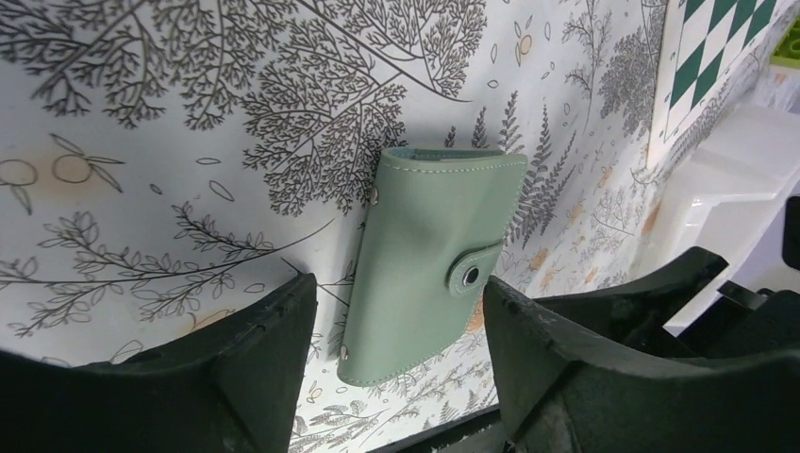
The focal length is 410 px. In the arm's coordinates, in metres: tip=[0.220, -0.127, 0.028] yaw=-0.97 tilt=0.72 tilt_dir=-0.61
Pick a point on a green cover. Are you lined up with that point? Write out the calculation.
Green cover: at (448, 191)
Where the gripper would land if lowered straight down: (389, 276)
Offset right in the image ~ 0.025 m
Offset up in the image ~ 0.029 m
Image right, in the arm's axes = (cos(yaw), sin(yaw)) = (cos(-0.97), sin(-0.97)) = (0.565, -0.825)
Image up, in the arm's axes = (-sin(yaw), cos(yaw)) = (0.825, 0.565)
Move = offset right * image right + offset up * image up = 0.025 * (0.565, -0.825) + 0.029 * (0.825, 0.565) = (0.038, -0.004) m
New position = tip + move = (0.220, -0.127) + (0.038, -0.004) = (0.258, -0.131) m
Length of the move = sqrt(0.038**2 + (-0.004)**2) = 0.038 m
Lined up (within 0.02 m)? 0.038 >= 0.02, so no
